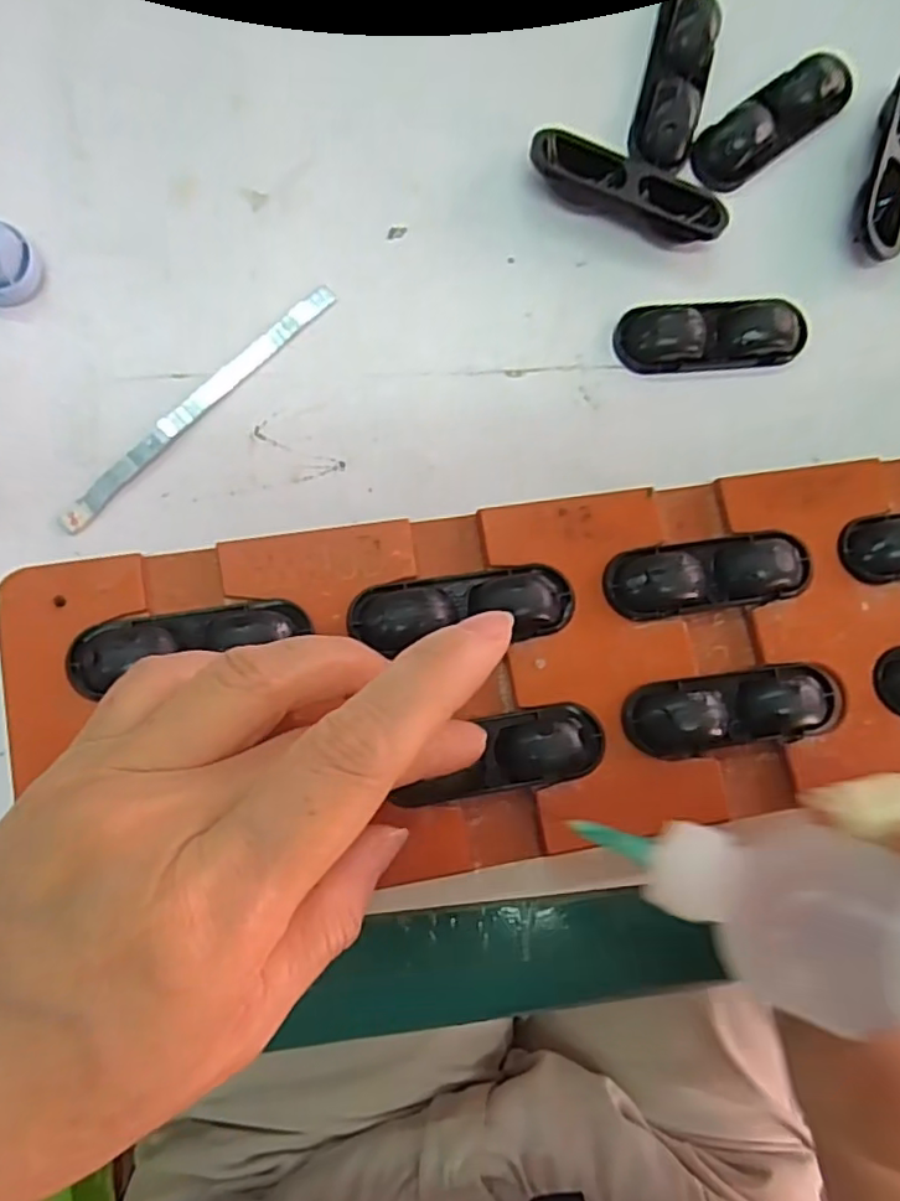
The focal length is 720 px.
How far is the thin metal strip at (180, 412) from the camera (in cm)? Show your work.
Endpoints: (61, 527), (328, 287)
True size ≈ 10.2 cm
Size in pixels = sqrt((328 - 61)^2 + (527 - 287)^2) = 359 px
Distance from the camera = focal length * true size / size in pixels = 720 * 10.2 / 359 = 20.5 cm
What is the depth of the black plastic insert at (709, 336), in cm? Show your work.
Endpoints: (612, 344), (807, 330)
True size ≈ 6.1 cm
Size in pixels = sqrt((807 - 612)^2 + (344 - 330)^2) = 196 px
Distance from the camera = focal length * true size / size in pixels = 720 * 6.1 / 196 = 22.4 cm
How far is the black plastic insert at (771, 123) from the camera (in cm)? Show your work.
Endpoints: (694, 178), (847, 64)
True size ≈ 6.0 cm
Size in pixels = sqrt((847 - 694)^2 + (178 - 64)^2) = 191 px
Distance from the camera = focal length * true size / size in pixels = 720 * 6.0 / 191 = 22.6 cm
